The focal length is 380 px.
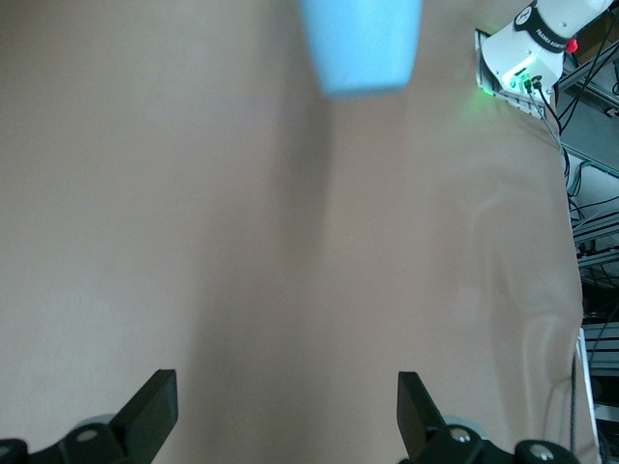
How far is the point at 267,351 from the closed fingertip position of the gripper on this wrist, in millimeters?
346

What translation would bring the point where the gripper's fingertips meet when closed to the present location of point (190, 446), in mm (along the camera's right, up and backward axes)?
(-131, -180, -265)

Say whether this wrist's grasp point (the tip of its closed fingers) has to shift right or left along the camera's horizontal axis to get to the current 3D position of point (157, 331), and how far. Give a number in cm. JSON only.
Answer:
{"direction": "left", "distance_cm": 17.8}

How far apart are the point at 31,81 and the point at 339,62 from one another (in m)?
0.422

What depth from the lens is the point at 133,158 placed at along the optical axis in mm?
505

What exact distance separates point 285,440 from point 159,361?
7.34 inches

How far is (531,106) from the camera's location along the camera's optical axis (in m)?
0.916

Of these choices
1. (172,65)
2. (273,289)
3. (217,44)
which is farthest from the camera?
(217,44)

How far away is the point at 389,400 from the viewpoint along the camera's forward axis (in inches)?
21.21

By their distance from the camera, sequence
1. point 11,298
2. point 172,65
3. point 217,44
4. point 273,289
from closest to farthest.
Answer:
1. point 11,298
2. point 273,289
3. point 172,65
4. point 217,44

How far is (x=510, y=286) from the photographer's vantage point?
2.294ft

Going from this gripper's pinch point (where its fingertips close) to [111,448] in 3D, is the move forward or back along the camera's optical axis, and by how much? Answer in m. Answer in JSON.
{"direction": "back", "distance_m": 0.066}

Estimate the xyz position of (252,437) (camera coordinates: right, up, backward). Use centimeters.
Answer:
(-7.3, -24.7, -45.6)

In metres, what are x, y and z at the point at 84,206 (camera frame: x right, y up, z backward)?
(-0.284, 0.037, -0.463)

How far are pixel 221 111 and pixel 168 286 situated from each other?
0.282m

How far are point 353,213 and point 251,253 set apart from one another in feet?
0.611

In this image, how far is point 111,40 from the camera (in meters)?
0.546

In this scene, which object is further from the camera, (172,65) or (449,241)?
(449,241)

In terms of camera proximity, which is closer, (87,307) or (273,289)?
(87,307)

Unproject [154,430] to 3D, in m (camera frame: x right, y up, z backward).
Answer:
(-0.055, -0.068, -0.129)

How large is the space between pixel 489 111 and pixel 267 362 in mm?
734

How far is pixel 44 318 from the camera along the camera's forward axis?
0.413 meters

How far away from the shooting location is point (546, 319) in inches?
27.99

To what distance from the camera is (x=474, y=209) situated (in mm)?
728

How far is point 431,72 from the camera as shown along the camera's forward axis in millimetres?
809

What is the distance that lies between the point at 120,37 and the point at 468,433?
0.659 m
